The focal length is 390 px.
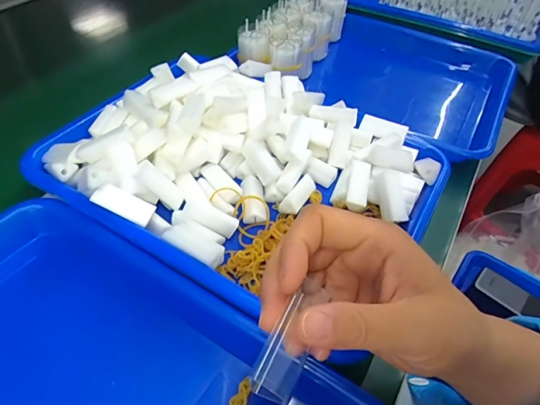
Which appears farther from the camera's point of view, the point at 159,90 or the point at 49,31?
the point at 49,31

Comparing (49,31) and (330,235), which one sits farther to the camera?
(49,31)

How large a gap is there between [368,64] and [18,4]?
3.728 feet

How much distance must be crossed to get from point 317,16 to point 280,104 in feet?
0.619

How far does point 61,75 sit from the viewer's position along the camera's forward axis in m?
1.399

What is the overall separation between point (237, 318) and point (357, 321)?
0.363 ft

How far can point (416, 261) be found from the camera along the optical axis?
0.197 meters

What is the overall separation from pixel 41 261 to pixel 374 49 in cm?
52.3

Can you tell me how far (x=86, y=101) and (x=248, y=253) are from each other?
1450 millimetres

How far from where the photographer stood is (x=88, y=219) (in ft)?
1.021

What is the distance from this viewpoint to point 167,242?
0.967 ft

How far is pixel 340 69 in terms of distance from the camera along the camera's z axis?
605mm

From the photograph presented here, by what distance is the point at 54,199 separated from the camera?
323 millimetres

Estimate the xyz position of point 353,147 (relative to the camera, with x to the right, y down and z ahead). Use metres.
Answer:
(0.083, -0.055, 0.392)

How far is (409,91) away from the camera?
0.596 m

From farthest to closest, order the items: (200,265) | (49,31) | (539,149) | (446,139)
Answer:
(49,31) → (539,149) → (446,139) → (200,265)

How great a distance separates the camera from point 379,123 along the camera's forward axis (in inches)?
15.40

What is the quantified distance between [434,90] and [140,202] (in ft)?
1.370

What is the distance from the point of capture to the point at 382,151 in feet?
1.205

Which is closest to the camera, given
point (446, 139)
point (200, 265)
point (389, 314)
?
point (389, 314)

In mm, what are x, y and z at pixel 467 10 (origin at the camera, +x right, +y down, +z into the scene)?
(340, -332, 681)

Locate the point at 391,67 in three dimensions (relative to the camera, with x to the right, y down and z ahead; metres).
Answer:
(0.184, -0.205, 0.599)

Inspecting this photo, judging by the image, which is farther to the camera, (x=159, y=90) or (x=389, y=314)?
(x=159, y=90)
